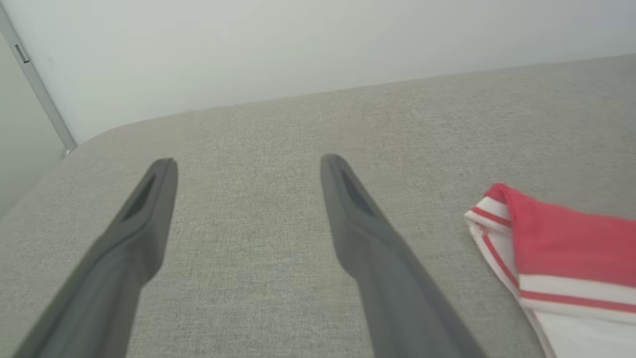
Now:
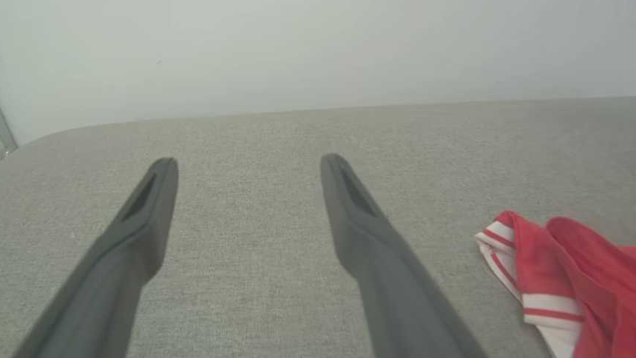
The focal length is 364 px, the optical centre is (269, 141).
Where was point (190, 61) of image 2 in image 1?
[233, 48]
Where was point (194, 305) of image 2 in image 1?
[264, 294]
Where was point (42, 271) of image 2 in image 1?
hidden
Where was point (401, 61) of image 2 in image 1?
[458, 26]
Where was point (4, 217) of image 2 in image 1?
[71, 212]
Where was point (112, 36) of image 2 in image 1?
[156, 30]
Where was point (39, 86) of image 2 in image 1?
[91, 86]
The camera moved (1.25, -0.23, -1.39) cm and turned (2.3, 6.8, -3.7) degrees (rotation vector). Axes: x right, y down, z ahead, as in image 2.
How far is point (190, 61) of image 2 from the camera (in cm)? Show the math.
Same point in image 1: (233, 48)
Lens distortion: small
Without the rotation = (233, 48) rotated by (-2.3, -6.8, 3.7) degrees = (195, 58)
Disparity in x = 195 - 190 = 5 px, too small to triangulate
Depth by eye ≈ 67.0 cm
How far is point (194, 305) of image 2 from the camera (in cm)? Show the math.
Same point in image 1: (264, 294)
Lens distortion: small
Without the rotation = (264, 294) rotated by (-2.3, -6.8, 3.7) degrees = (209, 311)
Disparity in x = 209 - 194 = 15 px
Pixels from centre = 209 - 269 = -60 px
Depth = (focal length · move right - pixels from centre · move ahead) / disparity = (364 · 1.25 - (-60) · (-1.39)) / 15 = (455 - 83.4) / 15 = 371.6 / 15 = 24.8 cm
